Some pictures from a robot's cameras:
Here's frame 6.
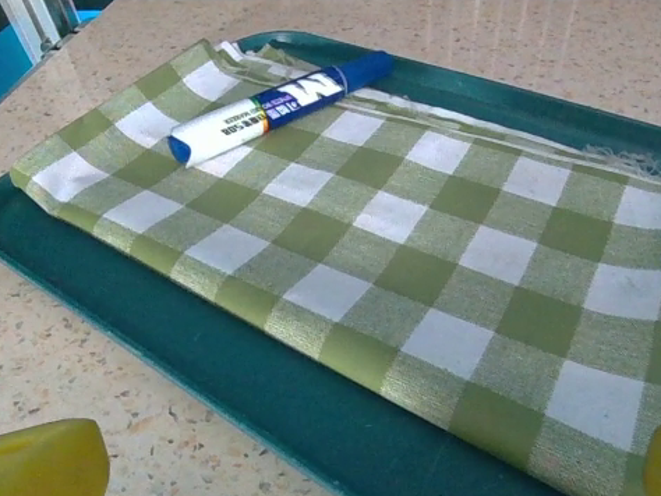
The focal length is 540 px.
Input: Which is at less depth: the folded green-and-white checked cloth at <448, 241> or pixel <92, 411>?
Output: pixel <92, 411>
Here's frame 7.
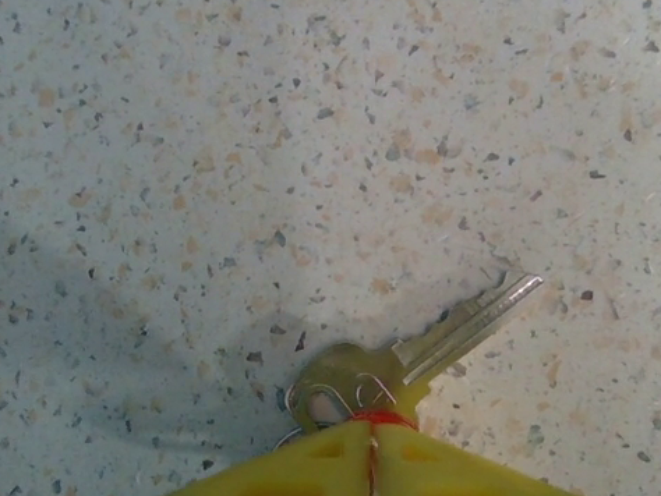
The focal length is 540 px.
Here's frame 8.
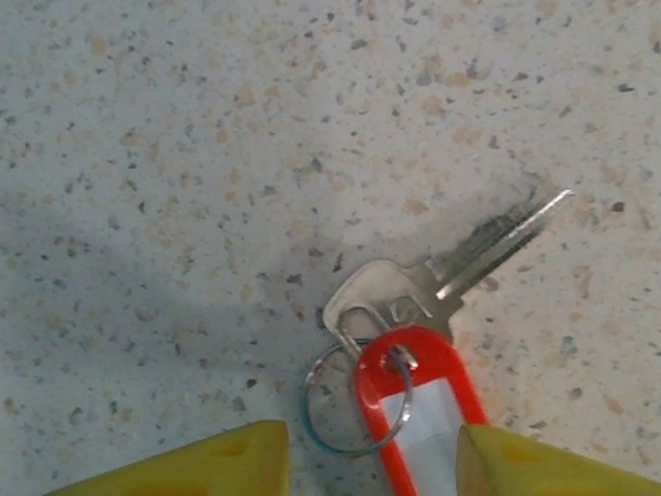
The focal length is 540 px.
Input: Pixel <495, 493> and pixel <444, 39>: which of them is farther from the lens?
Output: pixel <444, 39>
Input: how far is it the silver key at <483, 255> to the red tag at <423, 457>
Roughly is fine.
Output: about 42 mm
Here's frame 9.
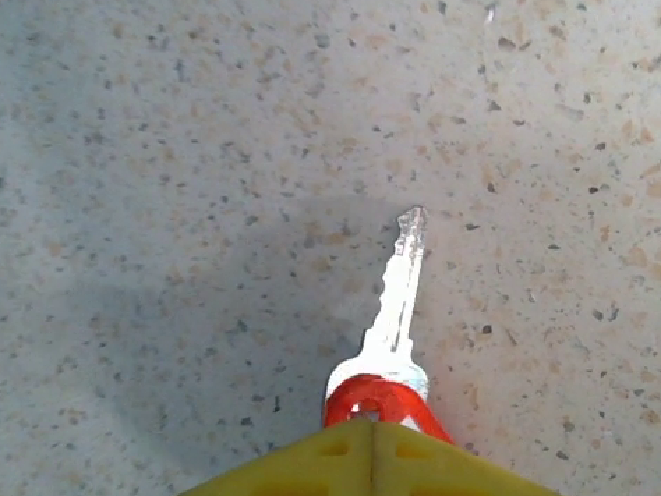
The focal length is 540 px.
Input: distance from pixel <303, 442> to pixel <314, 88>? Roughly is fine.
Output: about 78 mm
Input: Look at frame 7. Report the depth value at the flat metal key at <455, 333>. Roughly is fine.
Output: about 100 mm
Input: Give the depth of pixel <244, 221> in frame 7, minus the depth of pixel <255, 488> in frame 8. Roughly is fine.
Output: 39 mm
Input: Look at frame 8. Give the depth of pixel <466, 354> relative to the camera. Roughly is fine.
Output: about 104 mm
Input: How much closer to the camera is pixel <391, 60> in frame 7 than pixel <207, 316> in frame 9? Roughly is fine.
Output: 34 mm
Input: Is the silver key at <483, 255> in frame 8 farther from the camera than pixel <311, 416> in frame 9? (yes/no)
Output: no
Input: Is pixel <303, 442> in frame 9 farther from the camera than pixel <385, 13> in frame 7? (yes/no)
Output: no
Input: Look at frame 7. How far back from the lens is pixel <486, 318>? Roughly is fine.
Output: about 99 mm
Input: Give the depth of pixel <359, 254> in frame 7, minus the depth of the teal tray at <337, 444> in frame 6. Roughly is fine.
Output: -58 mm
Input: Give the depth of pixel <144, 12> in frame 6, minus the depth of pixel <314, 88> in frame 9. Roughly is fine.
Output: 312 mm
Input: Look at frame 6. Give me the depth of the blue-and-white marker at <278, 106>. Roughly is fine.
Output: about 274 mm
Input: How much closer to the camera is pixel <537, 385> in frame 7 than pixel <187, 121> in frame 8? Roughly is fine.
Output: 27 mm
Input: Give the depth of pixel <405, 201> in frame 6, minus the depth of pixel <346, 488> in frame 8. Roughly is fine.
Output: 126 mm
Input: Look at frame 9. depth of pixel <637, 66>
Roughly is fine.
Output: about 99 mm
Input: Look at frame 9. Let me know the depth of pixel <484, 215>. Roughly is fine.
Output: about 112 mm
